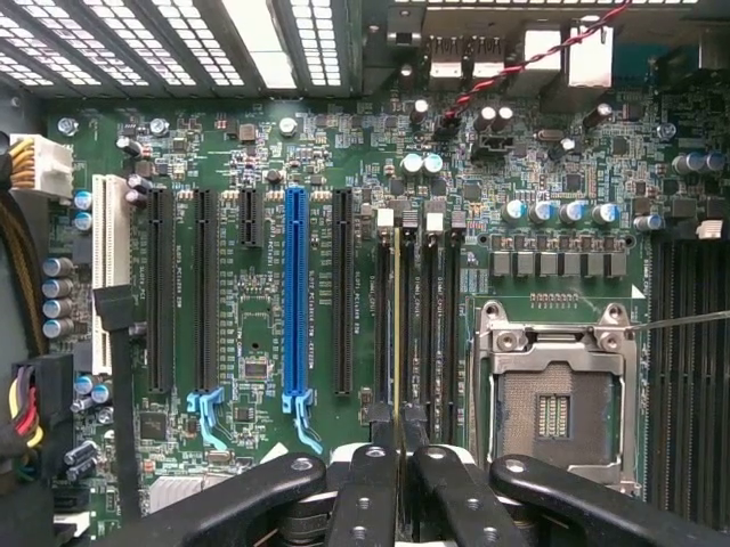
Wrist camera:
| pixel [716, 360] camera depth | 20 cm |
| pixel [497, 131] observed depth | 20 cm |
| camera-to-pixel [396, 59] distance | 19 cm |
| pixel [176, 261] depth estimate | 20 cm |
